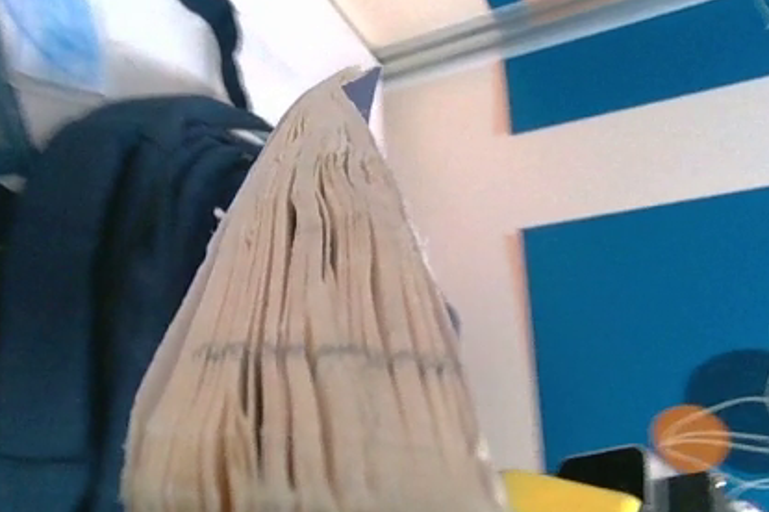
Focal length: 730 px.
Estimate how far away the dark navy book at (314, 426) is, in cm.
6.1
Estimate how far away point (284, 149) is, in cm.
8.4
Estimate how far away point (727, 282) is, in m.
0.67
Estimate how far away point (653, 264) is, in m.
0.71
